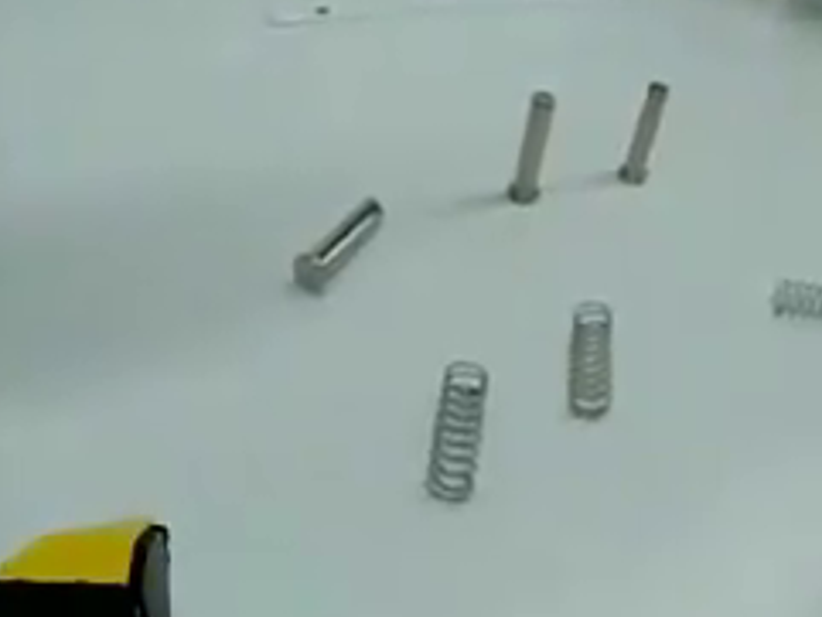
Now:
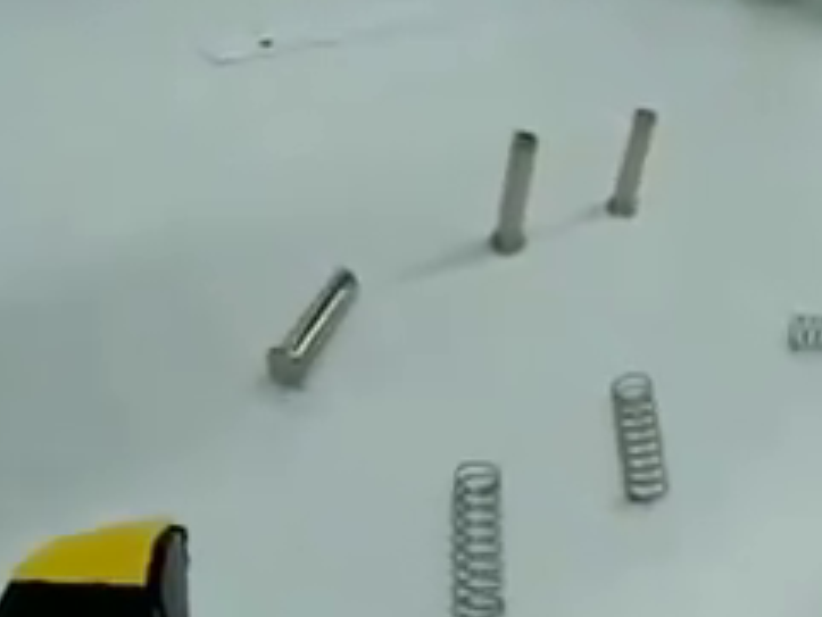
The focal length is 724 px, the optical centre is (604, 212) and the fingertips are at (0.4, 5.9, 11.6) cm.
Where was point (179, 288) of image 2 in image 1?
[220, 207]
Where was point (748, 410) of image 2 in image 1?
[727, 358]
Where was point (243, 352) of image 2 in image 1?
[272, 261]
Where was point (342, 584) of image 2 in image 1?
[333, 458]
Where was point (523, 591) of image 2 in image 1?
[495, 485]
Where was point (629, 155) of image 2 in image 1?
[641, 125]
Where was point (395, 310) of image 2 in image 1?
[414, 241]
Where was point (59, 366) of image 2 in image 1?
[102, 265]
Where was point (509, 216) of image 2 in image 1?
[526, 170]
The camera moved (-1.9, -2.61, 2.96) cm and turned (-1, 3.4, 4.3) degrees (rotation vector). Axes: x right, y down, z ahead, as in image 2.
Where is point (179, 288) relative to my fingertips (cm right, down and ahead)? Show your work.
In image 1: (220, 207)
Lens distortion: too large to triangulate
Estimated depth ~ 27.1 cm
Right of the camera ~ -18.2 cm
Down from the camera ~ 3.2 cm
From the fingertips = (right, down, depth) - fingertips = (-18.2, 3.2, 27.1) - (0.4, 5.9, 11.6) = (-18.6, -2.7, 15.5) cm
Between the fingers? no
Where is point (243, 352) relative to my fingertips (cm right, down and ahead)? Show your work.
In image 1: (272, 261)
Lens distortion: too large to triangulate
Estimated depth ~ 25.3 cm
Right of the camera ~ -14.0 cm
Down from the camera ~ 5.4 cm
From the fingertips = (right, down, depth) - fingertips = (-14.0, 5.4, 25.3) - (0.4, 5.9, 11.6) = (-14.4, -0.5, 13.7) cm
Between the fingers? no
